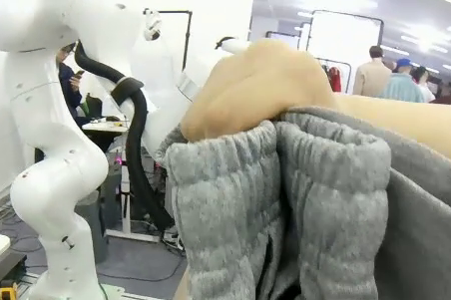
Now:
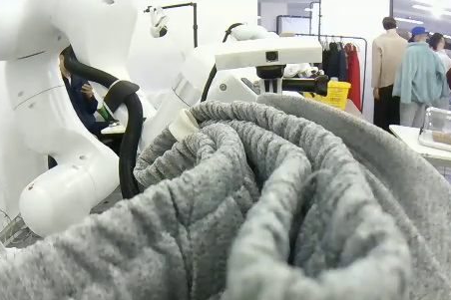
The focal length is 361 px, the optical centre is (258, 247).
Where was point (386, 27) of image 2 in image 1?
[372, 55]
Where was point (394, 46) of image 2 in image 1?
[378, 75]
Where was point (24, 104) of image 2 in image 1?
[21, 96]
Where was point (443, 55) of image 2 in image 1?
[424, 88]
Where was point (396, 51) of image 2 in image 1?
[379, 80]
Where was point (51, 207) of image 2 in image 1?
[41, 197]
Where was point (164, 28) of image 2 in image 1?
[157, 32]
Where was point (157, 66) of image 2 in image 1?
[145, 68]
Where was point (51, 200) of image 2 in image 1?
[41, 190]
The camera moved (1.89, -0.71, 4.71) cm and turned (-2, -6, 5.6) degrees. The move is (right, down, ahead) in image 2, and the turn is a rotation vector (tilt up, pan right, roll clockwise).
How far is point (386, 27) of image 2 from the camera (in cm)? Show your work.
Same point in image 1: (372, 55)
Lens distortion: too large to triangulate
Estimated depth ≈ 334.9 cm
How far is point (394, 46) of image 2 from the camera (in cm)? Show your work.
Same point in image 1: (378, 75)
Lens distortion: too large to triangulate
Estimated depth ≈ 326.2 cm
